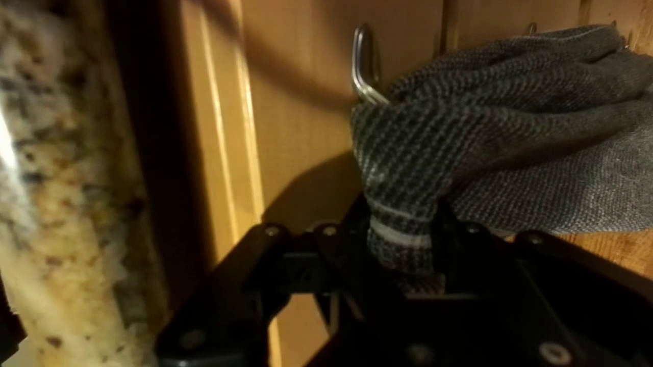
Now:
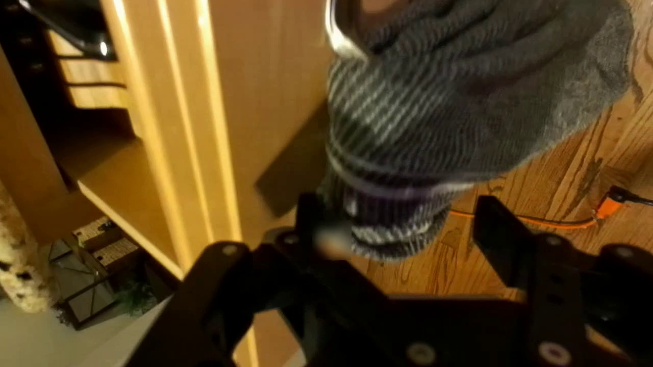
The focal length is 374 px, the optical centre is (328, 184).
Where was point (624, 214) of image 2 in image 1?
out of view
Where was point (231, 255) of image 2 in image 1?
on the gripper
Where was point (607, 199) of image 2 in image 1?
out of view
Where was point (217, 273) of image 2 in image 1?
on the gripper
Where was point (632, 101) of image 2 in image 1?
out of view
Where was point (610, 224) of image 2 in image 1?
out of view
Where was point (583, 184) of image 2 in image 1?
out of view
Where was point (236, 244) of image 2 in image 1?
on the gripper
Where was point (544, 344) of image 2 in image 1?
on the gripper
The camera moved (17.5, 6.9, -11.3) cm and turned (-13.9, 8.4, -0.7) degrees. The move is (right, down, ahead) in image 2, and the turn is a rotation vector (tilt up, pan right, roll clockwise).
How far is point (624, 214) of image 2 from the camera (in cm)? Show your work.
In image 1: out of view, so can't triangulate
Estimated depth ≈ 88.0 cm
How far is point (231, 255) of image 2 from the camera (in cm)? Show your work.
In image 1: it moves with the camera, so can't triangulate
Estimated depth ≈ 11.0 cm
